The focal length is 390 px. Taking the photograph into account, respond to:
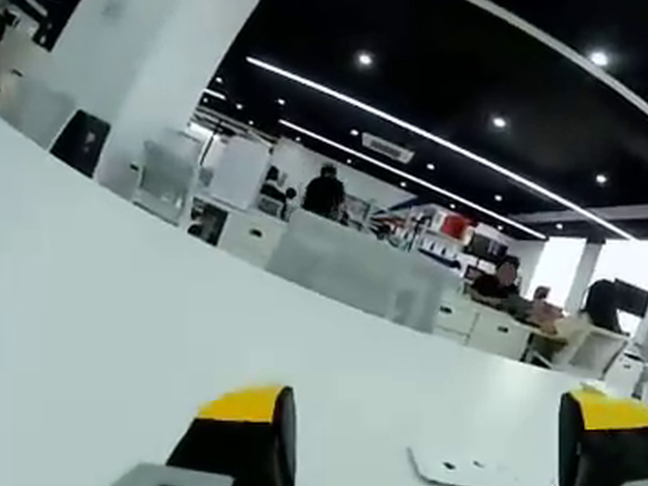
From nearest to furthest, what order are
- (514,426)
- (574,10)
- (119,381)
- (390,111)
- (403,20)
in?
(119,381) → (514,426) → (574,10) → (403,20) → (390,111)

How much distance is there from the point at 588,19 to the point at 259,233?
2.693m

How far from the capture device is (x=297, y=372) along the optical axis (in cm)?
40.2

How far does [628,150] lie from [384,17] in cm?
299.8

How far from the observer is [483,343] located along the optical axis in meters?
2.181

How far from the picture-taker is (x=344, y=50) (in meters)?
4.130

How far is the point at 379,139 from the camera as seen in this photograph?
4.698 meters

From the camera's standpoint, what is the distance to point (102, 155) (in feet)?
7.194

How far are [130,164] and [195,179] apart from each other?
2.544ft

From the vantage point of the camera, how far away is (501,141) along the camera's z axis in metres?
4.366

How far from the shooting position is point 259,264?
7.212 feet

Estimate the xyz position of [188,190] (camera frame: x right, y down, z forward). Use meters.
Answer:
(-0.828, -0.292, 2.198)

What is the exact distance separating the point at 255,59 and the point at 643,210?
591.1 centimetres

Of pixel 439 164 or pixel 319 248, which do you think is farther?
pixel 439 164

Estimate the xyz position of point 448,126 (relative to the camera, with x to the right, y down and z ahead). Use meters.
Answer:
(1.531, -1.462, 4.461)

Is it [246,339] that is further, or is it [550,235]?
[550,235]

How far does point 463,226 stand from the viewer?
4.553 metres

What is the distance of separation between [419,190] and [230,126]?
8.952 ft

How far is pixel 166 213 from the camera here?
7.410ft

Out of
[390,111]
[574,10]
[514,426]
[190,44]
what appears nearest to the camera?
[514,426]

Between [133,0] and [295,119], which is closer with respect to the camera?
[133,0]

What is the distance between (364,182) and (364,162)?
257 millimetres

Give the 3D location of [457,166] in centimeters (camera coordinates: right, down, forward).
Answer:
(170.5, -98.2, 464.2)
